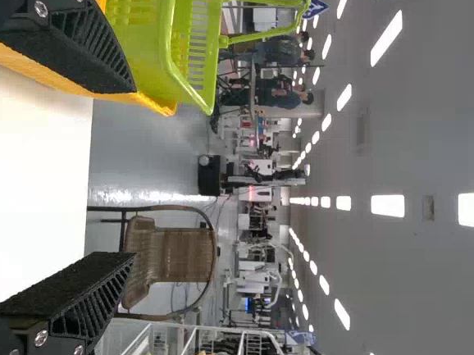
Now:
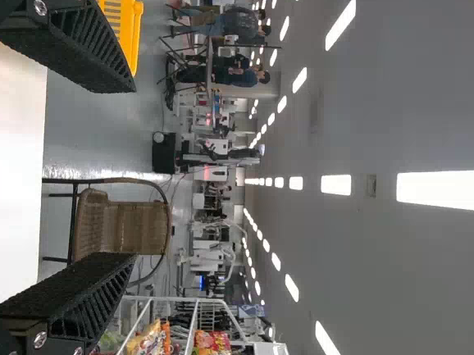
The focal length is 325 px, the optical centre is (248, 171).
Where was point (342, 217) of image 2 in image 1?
[396, 241]
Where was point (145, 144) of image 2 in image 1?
[191, 168]
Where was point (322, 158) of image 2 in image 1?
[371, 177]
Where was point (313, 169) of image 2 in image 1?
[362, 188]
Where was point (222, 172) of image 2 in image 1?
[267, 192]
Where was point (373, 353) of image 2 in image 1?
out of view
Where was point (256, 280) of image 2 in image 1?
[303, 304]
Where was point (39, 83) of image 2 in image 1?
[86, 122]
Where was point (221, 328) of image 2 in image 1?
out of view
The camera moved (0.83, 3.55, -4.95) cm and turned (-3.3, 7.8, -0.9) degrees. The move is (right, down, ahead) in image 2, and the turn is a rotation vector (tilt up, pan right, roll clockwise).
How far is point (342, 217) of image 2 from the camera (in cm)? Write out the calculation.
Same point in image 1: (396, 241)
Lens distortion: small
With the camera's turn undone = (396, 241) rotated by (3.3, -7.8, 0.9) degrees = (343, 220)
Disparity in y = 220 - 217 = 3 px, too small to triangulate
Estimated depth: about 446.1 cm
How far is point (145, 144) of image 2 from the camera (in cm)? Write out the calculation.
Same point in image 1: (191, 168)
Lens distortion: small
With the camera's turn undone = (191, 168) rotated by (3.3, -7.8, 0.9) degrees = (144, 148)
Disparity in y = 148 - 144 = 4 px, too small to triangulate
Estimated depth: about 415.6 cm
